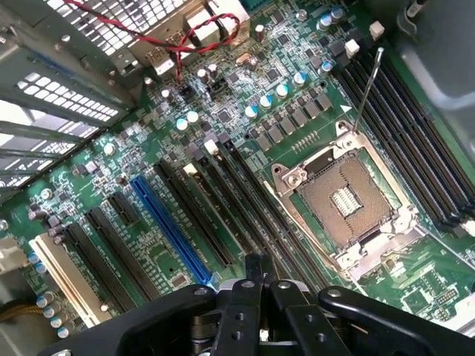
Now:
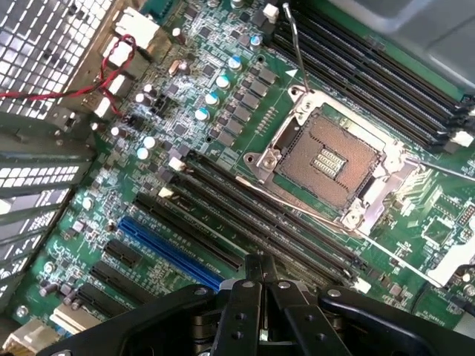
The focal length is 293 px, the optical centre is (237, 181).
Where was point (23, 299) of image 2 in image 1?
[7, 214]
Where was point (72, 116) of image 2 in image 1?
[134, 64]
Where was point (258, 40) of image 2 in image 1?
[329, 67]
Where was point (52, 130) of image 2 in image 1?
[109, 69]
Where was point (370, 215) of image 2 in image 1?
[365, 263]
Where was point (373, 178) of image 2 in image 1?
[379, 231]
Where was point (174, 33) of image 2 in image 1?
[257, 29]
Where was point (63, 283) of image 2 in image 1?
[53, 214]
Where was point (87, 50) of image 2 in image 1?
[176, 10]
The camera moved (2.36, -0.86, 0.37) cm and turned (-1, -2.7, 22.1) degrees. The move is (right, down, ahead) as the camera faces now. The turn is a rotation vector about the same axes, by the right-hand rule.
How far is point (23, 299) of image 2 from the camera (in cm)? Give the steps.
Match in image 1: (7, 214)
Lens distortion: small
Without the rotation = (7, 214) rotated by (1, 2.7, -22.1) degrees = (56, 286)
Shift in x = 56 - 23 = 33 px
Pixels from centre = 56 - 237 = -181 px
Depth = (focal length · move right - pixels from centre · move ahead) / shift = (293 · 2.36 - (-181) · 0.37) / 33 = (691.48 - (-66.97)) / 33 = 758.45 / 33 = 23.0 cm
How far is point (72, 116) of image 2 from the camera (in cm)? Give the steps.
Match in image 1: (134, 64)
Lens distortion: small
Without the rotation = (134, 64) rotated by (1, 2.7, -22.1) degrees = (112, 105)
Shift in x = 112 - 72 = 40 px
Pixels from centre = 112 - 237 = -125 px
Depth = (focal length · move right - pixels from centre · move ahead) / shift = (293 · 2.36 - (-125) · 0.37) / 40 = (691.48 - (-46.25)) / 40 = 737.73 / 40 = 18.4 cm
